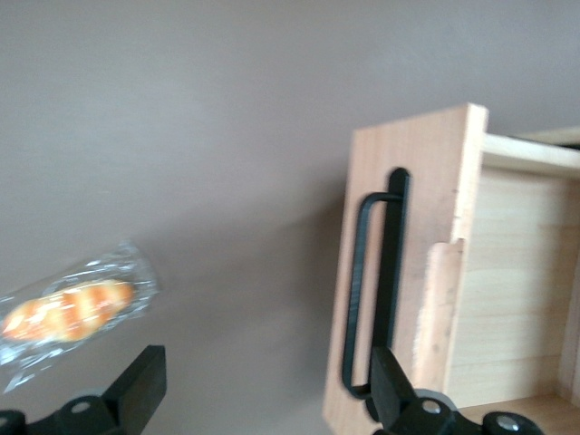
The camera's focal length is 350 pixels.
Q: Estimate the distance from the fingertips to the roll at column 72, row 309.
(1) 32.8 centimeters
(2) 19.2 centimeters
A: (1) 32.8 centimeters
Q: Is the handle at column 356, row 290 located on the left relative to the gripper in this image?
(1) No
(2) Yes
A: (1) No
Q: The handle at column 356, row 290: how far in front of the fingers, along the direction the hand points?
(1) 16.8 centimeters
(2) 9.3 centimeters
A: (2) 9.3 centimeters
